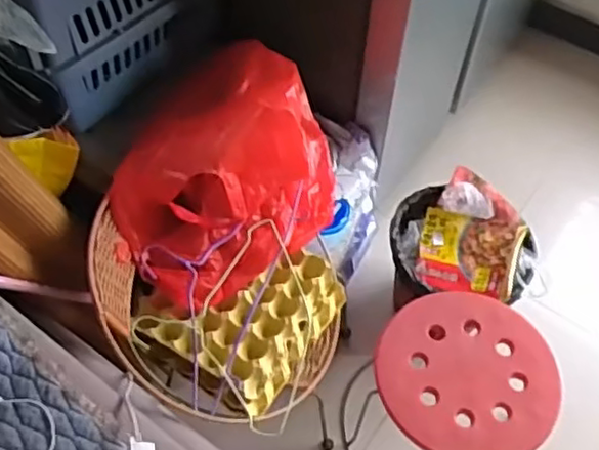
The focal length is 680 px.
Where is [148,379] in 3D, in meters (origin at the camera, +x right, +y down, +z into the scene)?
(-0.240, 0.247, 1.079)

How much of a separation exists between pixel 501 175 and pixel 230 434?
3.763ft

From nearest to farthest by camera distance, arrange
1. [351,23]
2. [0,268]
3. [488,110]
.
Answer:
[0,268]
[351,23]
[488,110]

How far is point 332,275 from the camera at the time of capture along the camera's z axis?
4.193 feet

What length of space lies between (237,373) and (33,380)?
13.06 inches

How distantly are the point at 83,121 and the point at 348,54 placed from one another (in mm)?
556

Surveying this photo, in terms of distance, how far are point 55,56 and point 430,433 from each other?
876mm

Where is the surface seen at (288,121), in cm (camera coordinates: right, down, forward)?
(-1.9, -17.3, 113.1)

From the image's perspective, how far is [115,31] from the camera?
116.7cm

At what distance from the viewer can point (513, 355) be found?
121.8 cm

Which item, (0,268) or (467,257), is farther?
(467,257)

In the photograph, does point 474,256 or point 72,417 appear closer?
point 72,417

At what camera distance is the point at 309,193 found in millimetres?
1297

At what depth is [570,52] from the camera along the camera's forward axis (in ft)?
7.726

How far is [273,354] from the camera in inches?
45.58

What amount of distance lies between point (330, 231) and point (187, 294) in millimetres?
347

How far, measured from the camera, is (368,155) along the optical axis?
149.7cm

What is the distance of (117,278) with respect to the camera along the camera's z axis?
1.098 meters

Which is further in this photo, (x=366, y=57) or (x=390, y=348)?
(x=366, y=57)

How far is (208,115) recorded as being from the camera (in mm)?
1076

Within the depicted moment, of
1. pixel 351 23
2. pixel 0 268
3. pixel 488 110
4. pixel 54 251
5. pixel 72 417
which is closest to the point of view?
pixel 72 417

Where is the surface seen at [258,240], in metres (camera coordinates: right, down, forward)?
(-0.073, 0.027, 1.209)

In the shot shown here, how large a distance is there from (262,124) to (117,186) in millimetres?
255
